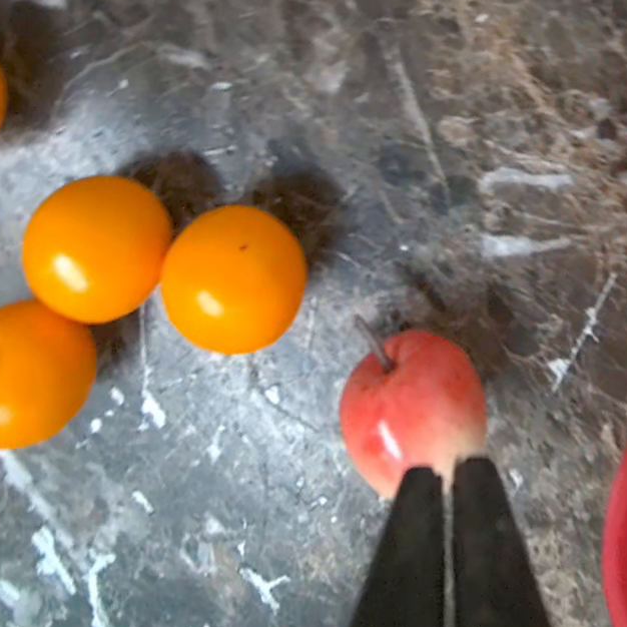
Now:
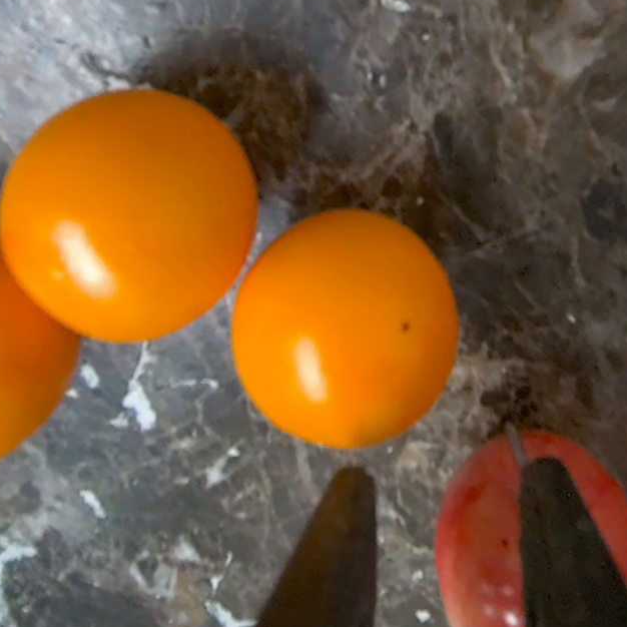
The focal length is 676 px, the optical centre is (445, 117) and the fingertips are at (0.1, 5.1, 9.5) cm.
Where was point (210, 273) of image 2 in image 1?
[145, 267]
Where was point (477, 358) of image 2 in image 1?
[354, 299]
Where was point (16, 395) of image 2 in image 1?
[53, 368]
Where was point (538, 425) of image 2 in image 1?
[411, 333]
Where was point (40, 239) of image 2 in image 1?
[47, 271]
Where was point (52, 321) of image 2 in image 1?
[63, 318]
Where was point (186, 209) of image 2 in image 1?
[123, 231]
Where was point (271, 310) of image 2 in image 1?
[173, 269]
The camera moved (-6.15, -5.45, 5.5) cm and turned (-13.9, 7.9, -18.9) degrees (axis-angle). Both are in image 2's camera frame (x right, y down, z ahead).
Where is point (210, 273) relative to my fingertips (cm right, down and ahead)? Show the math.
Match in image 1: (145, 267)
Lens distortion: small
Without the rotation = (145, 267) rotated by (13.9, -7.9, 18.9) degrees = (21, -20)
Parallax in y = -20 - 273 = -293 px
Pixels from centre = -20 - 117 = -137 px
Depth = (focal length * move down - pixels from centre * move ahead) / parallax = (676 * (-5.45) - (-137) * 5.5) / (-293) = (-3684.2 - (-753.5)) / (-293) = -2930.7 / (-293) = 10.0 cm
Right of the camera = (x - centre x) * depth / focal length = (210 - 445) * 10.0 / 676 = -3.5 cm
Down from the camera = (y - centre y) * depth / focal length = (273 - 117) * 10.0 / 676 = 2.3 cm
Offset = (right, down, depth) - fingertips = (-3.5, 2.3, 10.0) - (0.1, 5.1, 9.5) = (-3.6, -2.8, 0.5) cm
Would the fingertips close on that exact spot? no
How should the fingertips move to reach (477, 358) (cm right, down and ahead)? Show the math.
Match in image 1: (354, 299)
Lens distortion: small
Without the rotation = (354, 299) rotated by (13.9, -7.9, 18.9) degrees = (234, 82)
Parallax in y = 82 - 358 = -276 px
Pixels from centre = 82 - 117 = -35 px
Depth = (focal length * move down - pixels from centre * move ahead) / parallax = (676 * (-5.45) - (-35) * 5.5) / (-276) = (-3684.2 - (-192.5)) / (-276) = -3491.7 / (-276) = 12.7 cm
Right of the camera ~ 0.6 cm
Down from the camera ~ 4.2 cm
Offset = (right, down, depth) - fingertips = (0.6, 4.2, 12.7) - (0.1, 5.1, 9.5) = (0.5, -0.9, 3.2) cm
Would the fingertips close on that exact spot? no
